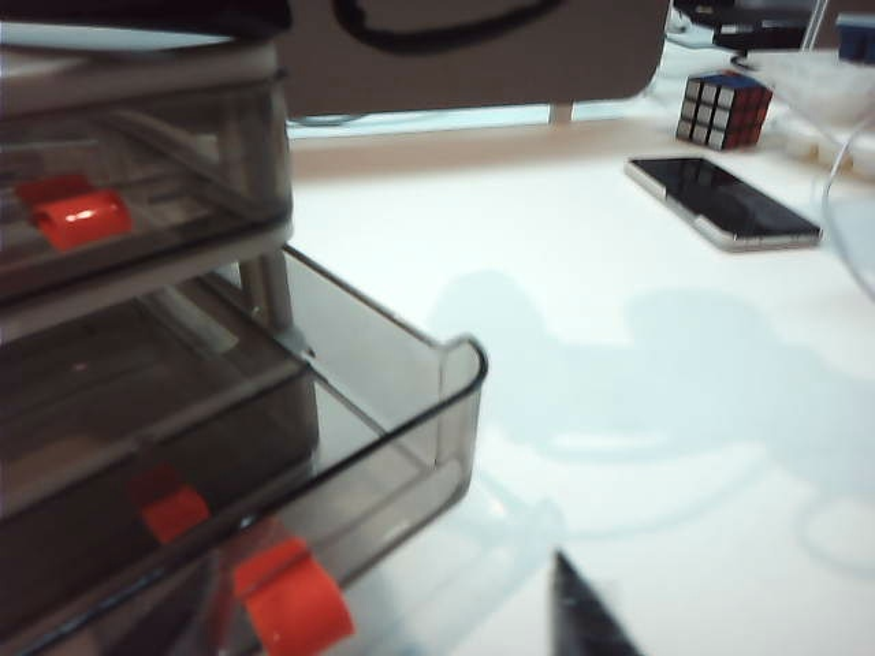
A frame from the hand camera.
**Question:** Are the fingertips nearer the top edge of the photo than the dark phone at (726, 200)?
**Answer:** No

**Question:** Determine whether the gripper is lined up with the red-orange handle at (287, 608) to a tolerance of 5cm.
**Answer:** Yes

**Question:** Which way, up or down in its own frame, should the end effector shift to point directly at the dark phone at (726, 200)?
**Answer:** Down

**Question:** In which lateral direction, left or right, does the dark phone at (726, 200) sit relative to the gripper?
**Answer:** Right

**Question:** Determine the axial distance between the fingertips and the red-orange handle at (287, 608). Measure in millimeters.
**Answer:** About 12mm

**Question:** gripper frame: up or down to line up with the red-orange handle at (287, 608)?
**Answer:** Down

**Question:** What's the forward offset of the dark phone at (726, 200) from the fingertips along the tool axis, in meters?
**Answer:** About 0.385m

